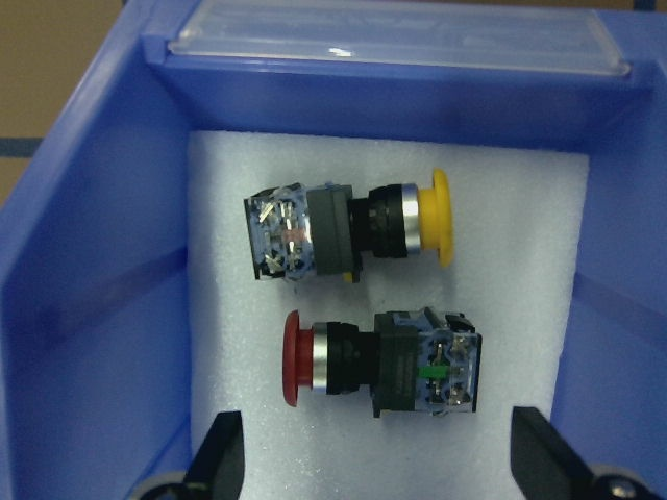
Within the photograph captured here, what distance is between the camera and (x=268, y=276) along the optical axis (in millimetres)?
190

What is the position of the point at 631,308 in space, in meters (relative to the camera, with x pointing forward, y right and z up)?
(0.170, 0.104, -0.020)

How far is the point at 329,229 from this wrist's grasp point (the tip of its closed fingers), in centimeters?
7.1

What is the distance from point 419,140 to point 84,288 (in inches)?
5.60

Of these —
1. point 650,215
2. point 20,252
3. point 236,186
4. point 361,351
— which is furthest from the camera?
point 236,186

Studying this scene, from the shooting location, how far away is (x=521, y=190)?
0.210 metres

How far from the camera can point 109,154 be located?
155 mm

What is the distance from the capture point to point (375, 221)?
18.3cm

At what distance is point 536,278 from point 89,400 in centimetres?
18.0

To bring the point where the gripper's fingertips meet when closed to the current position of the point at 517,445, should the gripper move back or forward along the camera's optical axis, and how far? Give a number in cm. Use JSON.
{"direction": "back", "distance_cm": 1.8}

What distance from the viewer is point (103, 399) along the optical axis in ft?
0.528

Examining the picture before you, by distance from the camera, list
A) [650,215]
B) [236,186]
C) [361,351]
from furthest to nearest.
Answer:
[236,186] > [361,351] > [650,215]

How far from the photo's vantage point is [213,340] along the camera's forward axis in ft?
0.736

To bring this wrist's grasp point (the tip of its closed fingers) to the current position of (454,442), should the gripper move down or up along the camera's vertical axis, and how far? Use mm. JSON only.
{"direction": "down", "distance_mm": 31}

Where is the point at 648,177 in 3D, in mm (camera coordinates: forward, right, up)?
(163, 106, 25)

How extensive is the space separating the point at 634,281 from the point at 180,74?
17.7 cm

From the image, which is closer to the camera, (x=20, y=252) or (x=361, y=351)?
(x=20, y=252)

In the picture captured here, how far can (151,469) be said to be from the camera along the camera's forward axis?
0.645ft

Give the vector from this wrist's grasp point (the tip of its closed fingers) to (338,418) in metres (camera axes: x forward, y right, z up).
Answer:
(0.066, -0.012, -0.020)

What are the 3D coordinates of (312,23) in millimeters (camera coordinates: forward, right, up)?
(176, -9, 83)

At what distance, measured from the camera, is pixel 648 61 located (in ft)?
0.530

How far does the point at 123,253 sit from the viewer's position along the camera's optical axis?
0.169 metres

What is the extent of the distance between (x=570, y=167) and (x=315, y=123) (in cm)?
11.1

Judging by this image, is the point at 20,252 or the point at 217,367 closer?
the point at 20,252

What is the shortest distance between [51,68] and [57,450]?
188 millimetres

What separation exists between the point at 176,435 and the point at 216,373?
0.105ft

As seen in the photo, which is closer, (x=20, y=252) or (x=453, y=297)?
(x=20, y=252)
